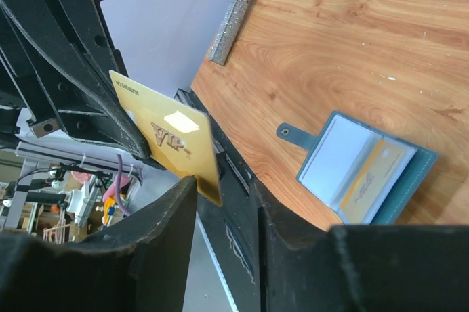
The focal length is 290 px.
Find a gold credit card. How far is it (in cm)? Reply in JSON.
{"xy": [379, 168], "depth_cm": 27.9}
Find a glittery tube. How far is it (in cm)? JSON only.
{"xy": [239, 5], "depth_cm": 61.2}
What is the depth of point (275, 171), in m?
0.431
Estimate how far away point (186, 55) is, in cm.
79.7
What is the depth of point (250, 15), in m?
0.618
